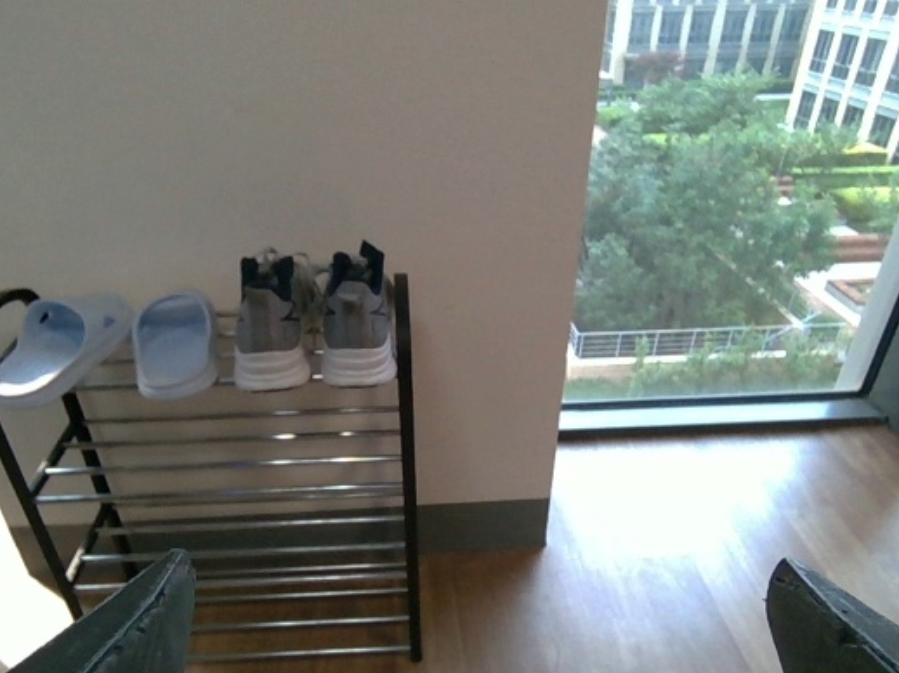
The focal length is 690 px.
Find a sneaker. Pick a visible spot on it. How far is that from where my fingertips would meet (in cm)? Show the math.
Where the fingertips would meet: at (479, 575), depth: about 10.0 cm
Sneaker: at (358, 359), depth: about 73.4 cm
Forward = object depth - fingertip depth = 73.4 - 10.0 = 63.4 cm
Right of the fingertips: about -7.9 cm
Down from the fingertips: about -8.7 cm
Total distance = sqrt(forward^2 + right^2 + down^2) = sqrt(63.4^2 + (-7.9)^2 + (-8.7)^2) = 64.5 cm
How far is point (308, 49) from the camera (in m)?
0.696
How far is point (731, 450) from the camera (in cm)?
141.0
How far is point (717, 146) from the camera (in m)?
1.170
